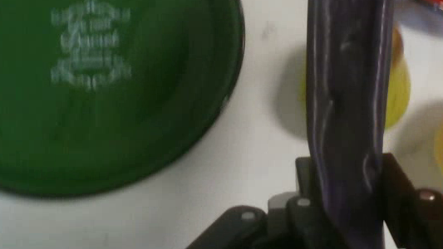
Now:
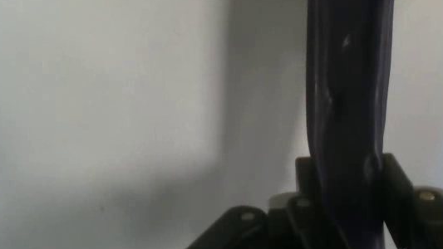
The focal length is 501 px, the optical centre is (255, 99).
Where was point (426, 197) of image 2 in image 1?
on the gripper
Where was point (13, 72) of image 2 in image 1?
out of view
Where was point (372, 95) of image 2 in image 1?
moved
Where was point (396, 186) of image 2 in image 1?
on the gripper
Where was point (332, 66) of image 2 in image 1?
moved
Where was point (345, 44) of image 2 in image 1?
moved
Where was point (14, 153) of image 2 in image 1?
out of view
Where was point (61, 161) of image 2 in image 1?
out of view
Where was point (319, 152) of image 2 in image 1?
moved
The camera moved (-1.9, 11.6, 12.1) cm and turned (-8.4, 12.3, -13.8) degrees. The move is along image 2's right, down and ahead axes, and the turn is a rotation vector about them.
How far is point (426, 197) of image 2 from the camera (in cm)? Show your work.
In image 1: it moves with the camera, so can't triangulate
Depth: about 13.9 cm
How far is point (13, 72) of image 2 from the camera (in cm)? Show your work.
In image 1: out of view, so can't triangulate
Depth: about 21.1 cm
